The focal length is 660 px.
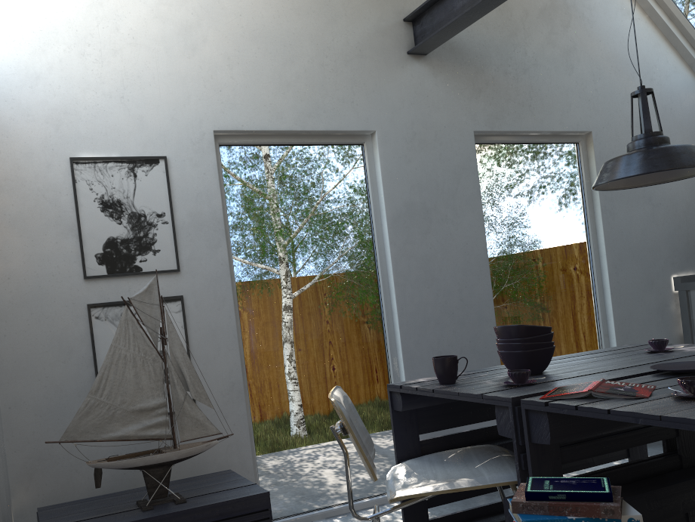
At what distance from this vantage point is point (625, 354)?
10.4 feet

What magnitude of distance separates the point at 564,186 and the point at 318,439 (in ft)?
7.92

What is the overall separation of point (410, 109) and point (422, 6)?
0.55 metres

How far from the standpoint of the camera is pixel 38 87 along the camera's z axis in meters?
3.04

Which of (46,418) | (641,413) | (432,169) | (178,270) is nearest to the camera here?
(641,413)

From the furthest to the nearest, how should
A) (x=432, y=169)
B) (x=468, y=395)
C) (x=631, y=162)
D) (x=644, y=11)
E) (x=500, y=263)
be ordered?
(x=644, y=11) > (x=500, y=263) > (x=432, y=169) > (x=631, y=162) > (x=468, y=395)

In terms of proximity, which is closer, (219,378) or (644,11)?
(219,378)

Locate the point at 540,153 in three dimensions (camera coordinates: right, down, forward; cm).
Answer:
(126, -69, 459)

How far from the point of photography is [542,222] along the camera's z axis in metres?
4.54

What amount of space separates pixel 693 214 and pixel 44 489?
4.69 meters

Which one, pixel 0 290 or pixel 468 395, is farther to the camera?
pixel 0 290

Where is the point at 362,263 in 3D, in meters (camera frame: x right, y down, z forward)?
(0.08, 0.02, 3.88)

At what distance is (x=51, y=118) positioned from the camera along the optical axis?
3.05m

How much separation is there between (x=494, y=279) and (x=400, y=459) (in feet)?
5.76

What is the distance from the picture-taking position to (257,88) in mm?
3583

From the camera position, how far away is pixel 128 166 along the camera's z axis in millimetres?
3189

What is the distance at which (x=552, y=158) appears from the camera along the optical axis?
15.2 ft

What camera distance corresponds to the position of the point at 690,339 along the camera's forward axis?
15.9ft

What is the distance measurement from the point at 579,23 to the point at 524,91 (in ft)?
2.35

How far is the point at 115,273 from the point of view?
3095 mm

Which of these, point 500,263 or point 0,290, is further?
point 500,263

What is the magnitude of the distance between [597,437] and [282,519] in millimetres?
1787

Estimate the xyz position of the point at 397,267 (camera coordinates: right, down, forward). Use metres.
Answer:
(0.28, 0.04, 3.88)
